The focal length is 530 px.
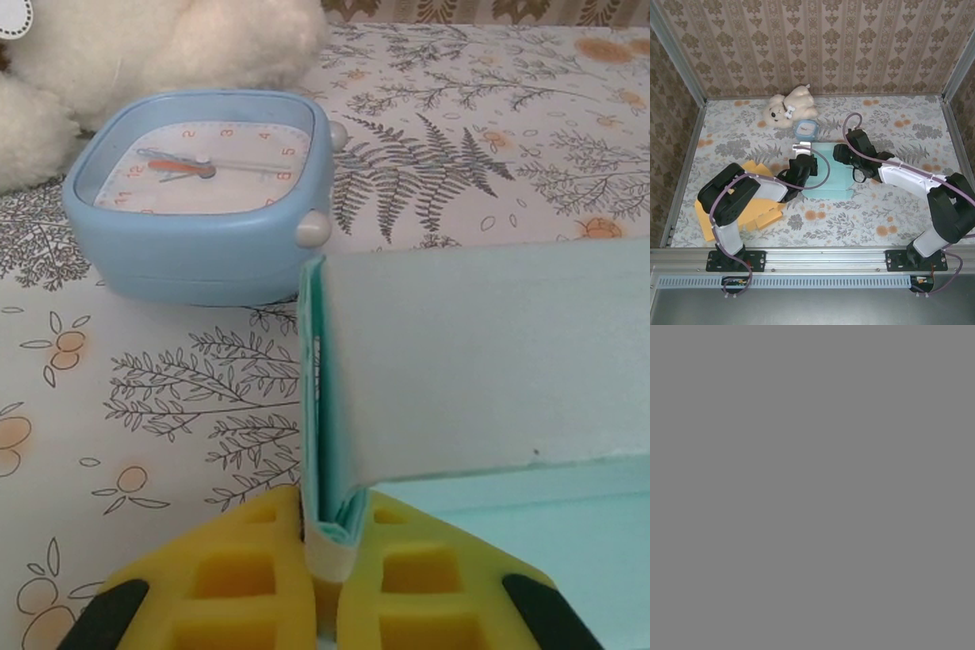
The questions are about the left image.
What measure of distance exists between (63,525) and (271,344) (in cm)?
8.7

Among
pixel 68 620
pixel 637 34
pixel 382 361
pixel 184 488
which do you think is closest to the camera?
pixel 382 361

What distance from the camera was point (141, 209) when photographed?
0.607 ft

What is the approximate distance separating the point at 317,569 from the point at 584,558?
0.113 m

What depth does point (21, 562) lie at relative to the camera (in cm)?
13.9

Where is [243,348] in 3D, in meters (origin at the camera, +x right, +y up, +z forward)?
(-0.030, -0.009, 0.190)

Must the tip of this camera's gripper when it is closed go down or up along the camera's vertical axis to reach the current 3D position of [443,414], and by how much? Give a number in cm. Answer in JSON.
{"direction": "up", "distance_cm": 2.4}

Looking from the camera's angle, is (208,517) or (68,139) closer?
(208,517)

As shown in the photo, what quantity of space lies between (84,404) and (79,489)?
0.029 meters

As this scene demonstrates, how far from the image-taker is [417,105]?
309mm

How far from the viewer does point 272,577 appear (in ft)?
0.234

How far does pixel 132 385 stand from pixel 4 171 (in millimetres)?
110

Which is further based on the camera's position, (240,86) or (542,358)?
(240,86)

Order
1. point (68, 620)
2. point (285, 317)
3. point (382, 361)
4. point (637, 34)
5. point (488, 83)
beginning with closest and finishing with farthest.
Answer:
point (382, 361) → point (68, 620) → point (285, 317) → point (488, 83) → point (637, 34)

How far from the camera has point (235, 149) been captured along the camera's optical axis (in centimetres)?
20.6

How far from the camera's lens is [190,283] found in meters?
0.178

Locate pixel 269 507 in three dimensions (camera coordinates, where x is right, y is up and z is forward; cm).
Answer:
(-0.9, -2.9, 8.3)

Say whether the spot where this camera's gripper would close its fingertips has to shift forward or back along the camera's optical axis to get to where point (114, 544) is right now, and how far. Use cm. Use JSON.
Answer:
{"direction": "forward", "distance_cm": 5.1}

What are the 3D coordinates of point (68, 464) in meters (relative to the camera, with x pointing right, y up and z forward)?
(-0.078, -0.042, 0.158)

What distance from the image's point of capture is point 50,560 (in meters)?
0.140

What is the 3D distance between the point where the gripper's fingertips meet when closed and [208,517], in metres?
0.071

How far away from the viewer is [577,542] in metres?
0.147

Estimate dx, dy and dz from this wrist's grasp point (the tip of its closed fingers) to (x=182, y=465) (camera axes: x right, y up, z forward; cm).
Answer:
(-4.4, -0.9, 6.7)

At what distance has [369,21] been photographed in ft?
1.336

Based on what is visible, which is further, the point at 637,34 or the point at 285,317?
the point at 637,34

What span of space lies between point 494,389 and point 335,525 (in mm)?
24

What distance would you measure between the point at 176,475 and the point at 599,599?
12.2 centimetres
